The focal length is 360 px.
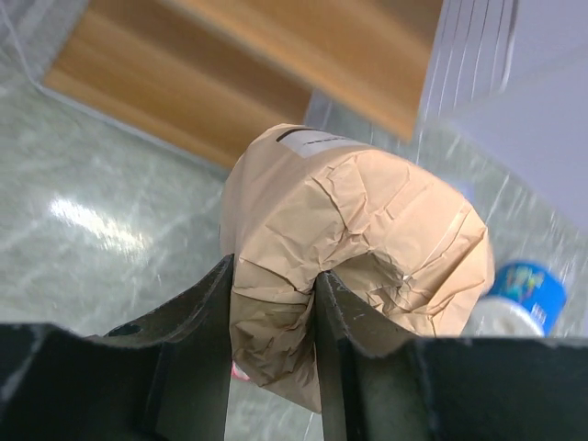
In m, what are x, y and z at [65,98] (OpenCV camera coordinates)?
(-0.248, -0.135, 0.388)

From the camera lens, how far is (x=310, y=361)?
136 mm

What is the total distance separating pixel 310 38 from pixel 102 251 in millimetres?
310

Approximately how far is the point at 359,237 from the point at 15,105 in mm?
418

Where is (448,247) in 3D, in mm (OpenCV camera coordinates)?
(59, 9, 136)

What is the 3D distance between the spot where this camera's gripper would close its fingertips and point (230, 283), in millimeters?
31

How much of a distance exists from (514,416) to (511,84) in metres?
0.633

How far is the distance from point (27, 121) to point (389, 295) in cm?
41.7

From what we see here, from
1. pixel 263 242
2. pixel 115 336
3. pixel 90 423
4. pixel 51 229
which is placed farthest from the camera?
pixel 51 229

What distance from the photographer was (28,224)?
0.365 meters

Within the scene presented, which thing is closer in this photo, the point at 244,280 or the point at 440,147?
the point at 244,280

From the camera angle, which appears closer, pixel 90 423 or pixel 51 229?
pixel 90 423

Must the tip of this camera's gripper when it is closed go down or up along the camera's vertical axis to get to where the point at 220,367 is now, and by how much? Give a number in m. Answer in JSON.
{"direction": "down", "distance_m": 0.024}

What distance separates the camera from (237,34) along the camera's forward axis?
0.702 feet

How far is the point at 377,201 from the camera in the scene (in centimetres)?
12.6

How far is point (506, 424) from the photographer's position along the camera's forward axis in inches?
1.14

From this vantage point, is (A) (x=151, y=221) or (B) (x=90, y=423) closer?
(B) (x=90, y=423)

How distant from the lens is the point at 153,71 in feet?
1.390

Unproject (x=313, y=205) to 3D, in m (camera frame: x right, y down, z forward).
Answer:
(0.007, -0.006, 0.121)

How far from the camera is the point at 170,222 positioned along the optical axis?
16.78 inches

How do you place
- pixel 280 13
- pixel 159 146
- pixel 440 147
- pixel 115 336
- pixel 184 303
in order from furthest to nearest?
pixel 440 147
pixel 159 146
pixel 280 13
pixel 184 303
pixel 115 336

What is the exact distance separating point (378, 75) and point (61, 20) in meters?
0.362

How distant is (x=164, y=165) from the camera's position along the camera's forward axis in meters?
0.431

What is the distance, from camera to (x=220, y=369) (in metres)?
0.103

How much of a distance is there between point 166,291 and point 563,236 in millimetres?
829

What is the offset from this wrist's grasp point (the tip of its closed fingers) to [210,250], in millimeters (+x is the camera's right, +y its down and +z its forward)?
(-95, 16, 294)

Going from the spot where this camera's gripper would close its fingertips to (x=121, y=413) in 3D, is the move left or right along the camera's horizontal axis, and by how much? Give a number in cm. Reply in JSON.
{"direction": "left", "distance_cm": 1.9}
